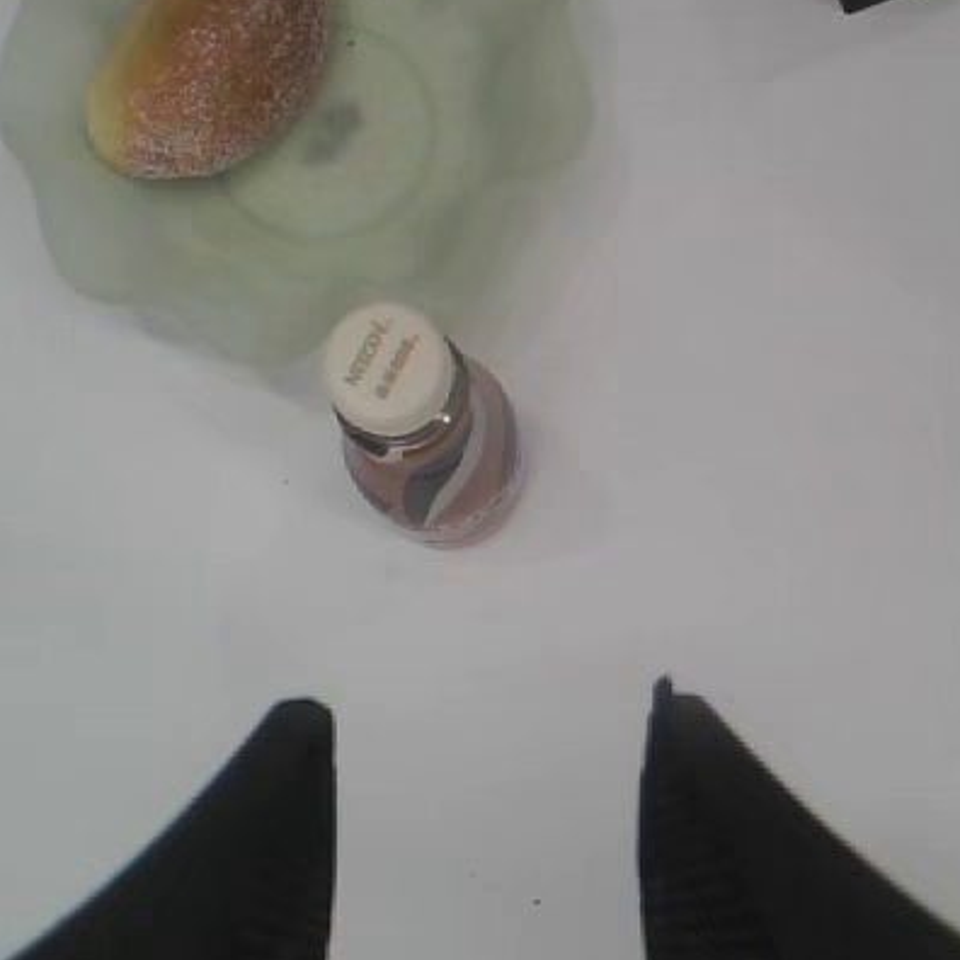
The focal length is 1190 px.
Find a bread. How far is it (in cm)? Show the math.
Location: (212, 66)
Edges: (107, 53), (323, 53)
Size in the image = 323 - 107 = 216 px
True size: about 7.9 cm
Depth = focal length * true size / size in the image = 1190 * 7.9 / 216 = 43.5 cm
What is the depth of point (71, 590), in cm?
46.1
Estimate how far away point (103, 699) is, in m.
0.453
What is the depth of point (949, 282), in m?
0.449
